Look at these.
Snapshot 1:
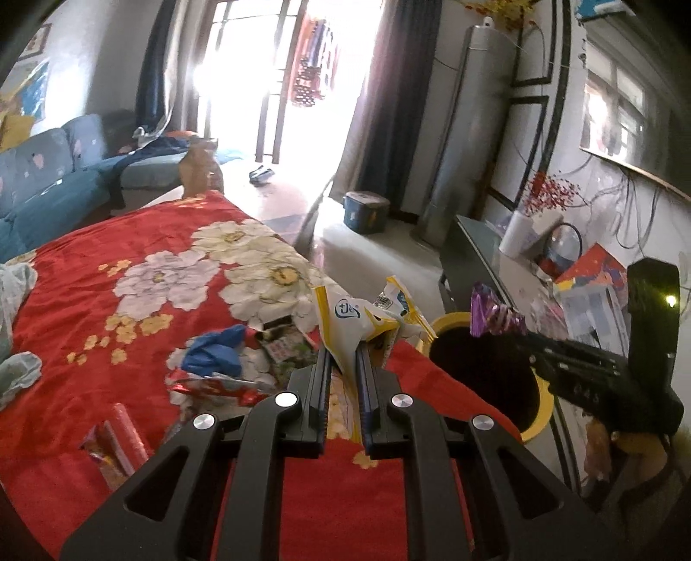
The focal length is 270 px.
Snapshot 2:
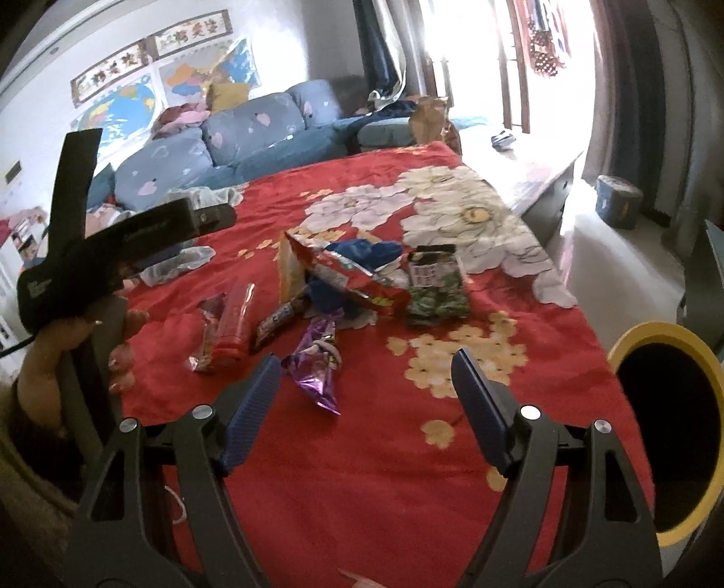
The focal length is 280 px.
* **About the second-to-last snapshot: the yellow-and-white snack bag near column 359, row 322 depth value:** 0.118 m
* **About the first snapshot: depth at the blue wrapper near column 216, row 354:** 0.214 m
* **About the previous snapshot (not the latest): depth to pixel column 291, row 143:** 2.412 m
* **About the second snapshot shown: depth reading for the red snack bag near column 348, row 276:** 0.212 m
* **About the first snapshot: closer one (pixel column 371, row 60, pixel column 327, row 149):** pixel column 371, row 60
